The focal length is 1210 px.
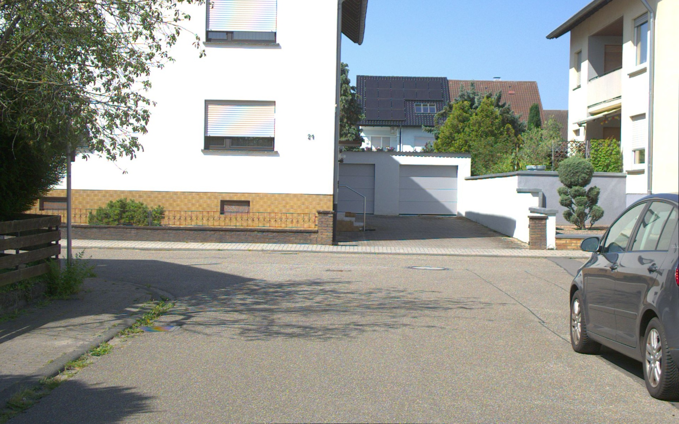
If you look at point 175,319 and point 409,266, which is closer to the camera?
point 175,319

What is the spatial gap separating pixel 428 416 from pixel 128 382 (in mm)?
2718

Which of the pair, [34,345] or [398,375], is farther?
[34,345]

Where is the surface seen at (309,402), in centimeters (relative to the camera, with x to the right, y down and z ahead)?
(-20, 139, 868)

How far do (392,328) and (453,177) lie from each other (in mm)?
38184

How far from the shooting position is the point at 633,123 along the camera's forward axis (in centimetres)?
3554

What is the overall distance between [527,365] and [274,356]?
2276 mm

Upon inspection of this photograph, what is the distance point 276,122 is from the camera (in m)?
32.0

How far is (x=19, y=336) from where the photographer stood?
1213cm

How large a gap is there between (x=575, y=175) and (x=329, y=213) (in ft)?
24.7

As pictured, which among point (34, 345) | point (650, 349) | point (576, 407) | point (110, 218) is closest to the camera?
point (576, 407)

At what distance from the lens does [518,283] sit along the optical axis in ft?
65.5

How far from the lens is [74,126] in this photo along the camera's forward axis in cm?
1484

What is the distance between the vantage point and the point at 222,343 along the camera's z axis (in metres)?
12.0

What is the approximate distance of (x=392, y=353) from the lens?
37.0ft

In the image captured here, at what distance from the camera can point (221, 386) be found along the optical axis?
9.45 m

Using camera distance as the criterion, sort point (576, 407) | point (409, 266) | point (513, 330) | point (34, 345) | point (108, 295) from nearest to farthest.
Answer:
point (576, 407) < point (34, 345) < point (513, 330) < point (108, 295) < point (409, 266)

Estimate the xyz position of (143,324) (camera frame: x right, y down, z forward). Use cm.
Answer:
(-219, 131, 1368)

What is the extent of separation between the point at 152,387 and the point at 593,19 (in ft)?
107

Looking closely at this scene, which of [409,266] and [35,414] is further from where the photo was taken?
[409,266]

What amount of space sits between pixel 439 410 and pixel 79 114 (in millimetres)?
8077

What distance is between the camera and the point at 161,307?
15146mm

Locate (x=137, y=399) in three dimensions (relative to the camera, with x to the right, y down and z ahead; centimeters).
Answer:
(-146, 139, 884)
